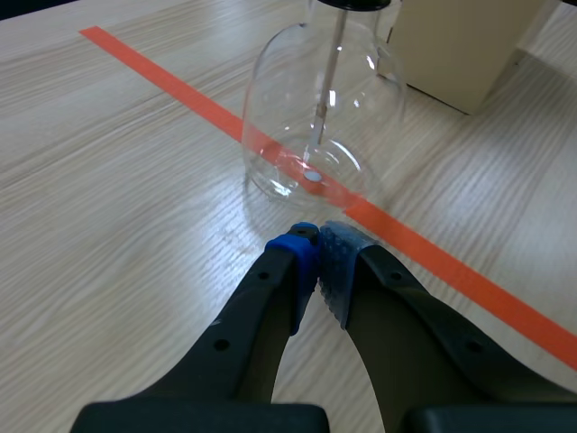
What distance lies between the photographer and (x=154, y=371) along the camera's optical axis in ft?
0.535

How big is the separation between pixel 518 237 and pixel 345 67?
0.161 m

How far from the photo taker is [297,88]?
6.64 inches

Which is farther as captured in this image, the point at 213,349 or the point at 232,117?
the point at 232,117

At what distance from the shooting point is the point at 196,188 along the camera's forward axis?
22.9 centimetres

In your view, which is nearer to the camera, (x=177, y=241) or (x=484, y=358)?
(x=484, y=358)

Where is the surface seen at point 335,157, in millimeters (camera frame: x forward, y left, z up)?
(188, -23, 35)

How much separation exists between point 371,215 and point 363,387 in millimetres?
105

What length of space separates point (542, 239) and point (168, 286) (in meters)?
0.234

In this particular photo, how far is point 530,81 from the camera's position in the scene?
1.143 ft

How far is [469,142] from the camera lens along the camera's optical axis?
0.283m

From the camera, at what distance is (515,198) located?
0.249 m

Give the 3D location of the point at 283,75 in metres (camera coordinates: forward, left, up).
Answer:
(0.170, 0.004, 0.071)

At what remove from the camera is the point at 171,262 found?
0.645 feet

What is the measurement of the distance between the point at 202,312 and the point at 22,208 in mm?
130

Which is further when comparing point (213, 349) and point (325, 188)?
point (325, 188)

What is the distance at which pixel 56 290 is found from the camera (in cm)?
18.2

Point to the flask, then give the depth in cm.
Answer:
(311,125), 17.5 cm
